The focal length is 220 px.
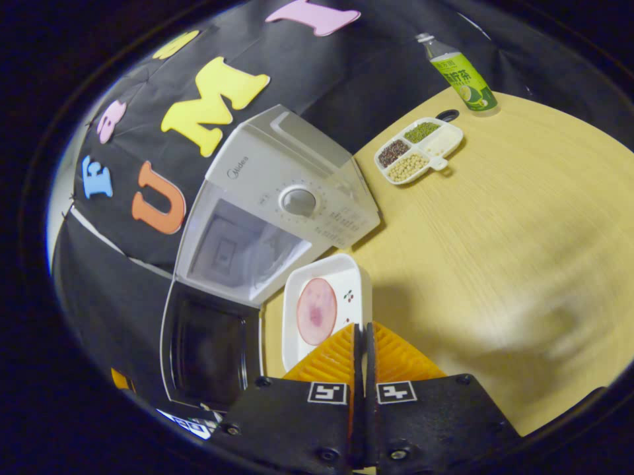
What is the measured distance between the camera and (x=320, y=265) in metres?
0.21

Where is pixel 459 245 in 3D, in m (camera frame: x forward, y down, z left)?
(0.188, 0.009, -0.153)

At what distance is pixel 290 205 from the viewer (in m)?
0.26

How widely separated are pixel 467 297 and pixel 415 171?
220 mm

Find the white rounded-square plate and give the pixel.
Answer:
(354,280)

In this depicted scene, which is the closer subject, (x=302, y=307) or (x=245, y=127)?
(x=245, y=127)

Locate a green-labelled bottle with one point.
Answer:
(463, 74)

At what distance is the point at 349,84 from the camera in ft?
1.46

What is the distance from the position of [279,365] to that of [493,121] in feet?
2.15

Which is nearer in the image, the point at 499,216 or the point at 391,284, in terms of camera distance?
the point at 499,216

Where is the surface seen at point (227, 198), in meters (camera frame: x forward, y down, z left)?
(0.251, -0.057, 0.118)

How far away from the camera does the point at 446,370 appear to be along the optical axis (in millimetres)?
132

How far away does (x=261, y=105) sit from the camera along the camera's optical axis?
0.49m

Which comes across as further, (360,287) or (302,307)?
(302,307)

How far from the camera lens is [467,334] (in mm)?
137

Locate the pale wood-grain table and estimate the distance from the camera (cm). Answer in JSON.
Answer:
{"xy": [526, 231], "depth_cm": 12.6}

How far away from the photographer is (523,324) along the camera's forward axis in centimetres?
9.5

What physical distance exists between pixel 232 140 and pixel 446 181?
0.905 feet

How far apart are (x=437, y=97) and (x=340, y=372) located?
612mm

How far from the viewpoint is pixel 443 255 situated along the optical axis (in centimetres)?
20.1

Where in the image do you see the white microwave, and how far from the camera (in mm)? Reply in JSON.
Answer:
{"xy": [288, 198], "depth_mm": 248}
